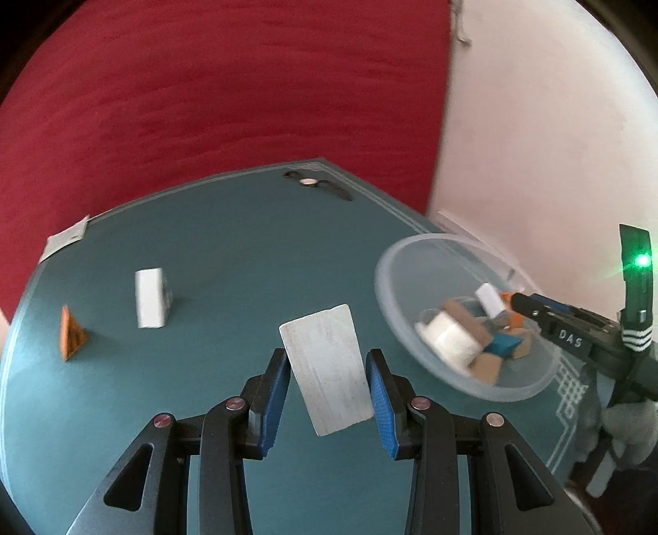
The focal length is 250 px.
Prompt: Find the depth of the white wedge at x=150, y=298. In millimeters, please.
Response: 203 mm.

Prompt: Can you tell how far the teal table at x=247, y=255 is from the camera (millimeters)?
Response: 299 mm.

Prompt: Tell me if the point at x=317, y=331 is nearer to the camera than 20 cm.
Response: Yes.

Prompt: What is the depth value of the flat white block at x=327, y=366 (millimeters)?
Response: 100 mm.

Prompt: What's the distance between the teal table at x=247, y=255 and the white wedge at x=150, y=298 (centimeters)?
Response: 13.2 cm.

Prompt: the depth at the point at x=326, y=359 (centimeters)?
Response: 10.0 cm.

